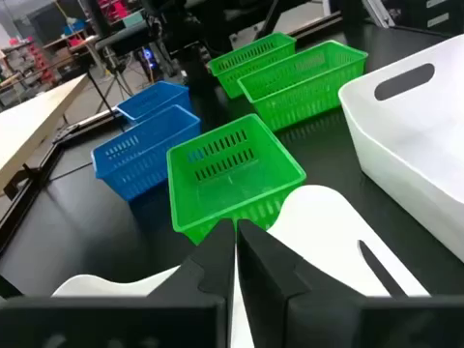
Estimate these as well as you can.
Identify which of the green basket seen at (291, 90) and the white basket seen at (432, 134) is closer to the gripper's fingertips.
the white basket

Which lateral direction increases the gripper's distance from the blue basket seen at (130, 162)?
right

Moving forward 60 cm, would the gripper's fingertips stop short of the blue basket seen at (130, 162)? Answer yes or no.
no

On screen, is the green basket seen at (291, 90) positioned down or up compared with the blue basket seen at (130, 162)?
up

